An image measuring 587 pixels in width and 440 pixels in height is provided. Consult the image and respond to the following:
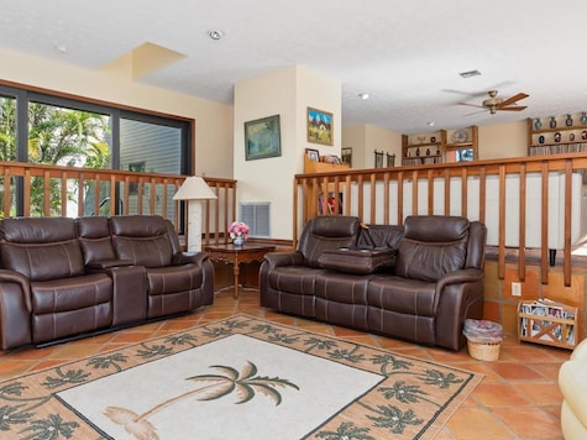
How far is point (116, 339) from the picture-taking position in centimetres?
325

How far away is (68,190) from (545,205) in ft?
17.7

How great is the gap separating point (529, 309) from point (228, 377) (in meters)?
2.33

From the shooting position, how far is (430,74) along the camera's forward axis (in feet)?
17.4

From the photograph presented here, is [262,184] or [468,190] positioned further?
[262,184]

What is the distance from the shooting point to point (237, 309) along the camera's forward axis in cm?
417

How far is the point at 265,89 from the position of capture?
5412 millimetres

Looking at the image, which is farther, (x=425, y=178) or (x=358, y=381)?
(x=425, y=178)

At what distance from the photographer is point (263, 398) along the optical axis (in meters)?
2.18

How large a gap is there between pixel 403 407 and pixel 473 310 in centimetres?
135

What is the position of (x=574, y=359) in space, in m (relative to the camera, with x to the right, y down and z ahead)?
(1.23, 0.61, 1.68)

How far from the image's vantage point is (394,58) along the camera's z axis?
4781mm

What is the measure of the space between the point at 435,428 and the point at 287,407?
2.44 feet

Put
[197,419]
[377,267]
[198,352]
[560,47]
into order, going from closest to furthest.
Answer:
[197,419] → [198,352] → [377,267] → [560,47]

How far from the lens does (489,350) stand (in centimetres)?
270

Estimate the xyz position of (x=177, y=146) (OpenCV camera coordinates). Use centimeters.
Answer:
(-193, -123, 656)

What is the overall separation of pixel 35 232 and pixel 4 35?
2.39 meters

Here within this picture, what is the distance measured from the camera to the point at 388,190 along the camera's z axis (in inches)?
166

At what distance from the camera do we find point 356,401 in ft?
7.02

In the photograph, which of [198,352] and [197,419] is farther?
[198,352]

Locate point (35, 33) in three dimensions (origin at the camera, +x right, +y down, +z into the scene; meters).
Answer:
(-2.76, -1.99, 4.23)

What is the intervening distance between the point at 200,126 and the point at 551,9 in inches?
198

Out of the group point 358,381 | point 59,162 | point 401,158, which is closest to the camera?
point 358,381
